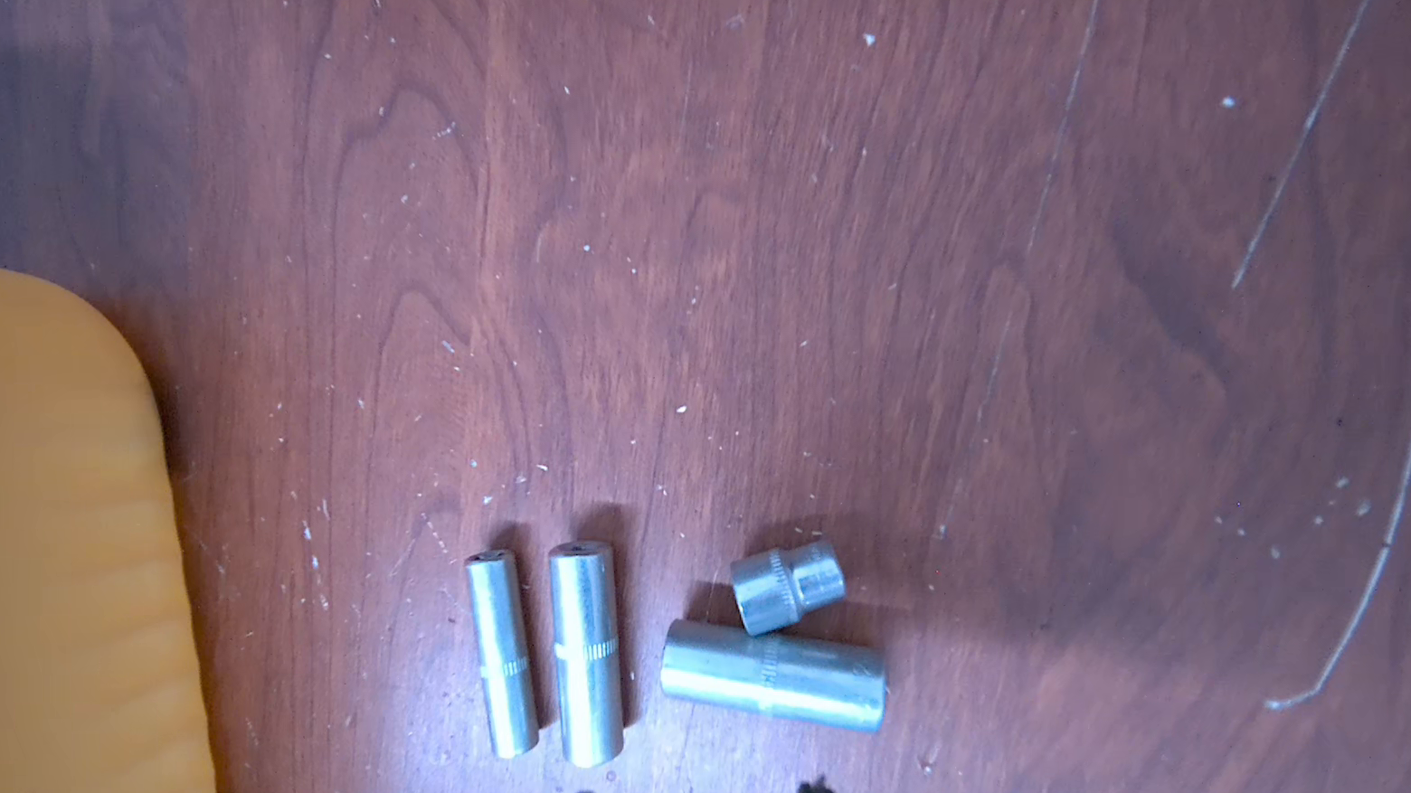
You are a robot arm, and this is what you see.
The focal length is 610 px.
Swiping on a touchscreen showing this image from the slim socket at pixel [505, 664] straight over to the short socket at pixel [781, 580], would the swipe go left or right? right
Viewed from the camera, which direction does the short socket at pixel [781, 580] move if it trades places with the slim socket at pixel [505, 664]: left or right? left
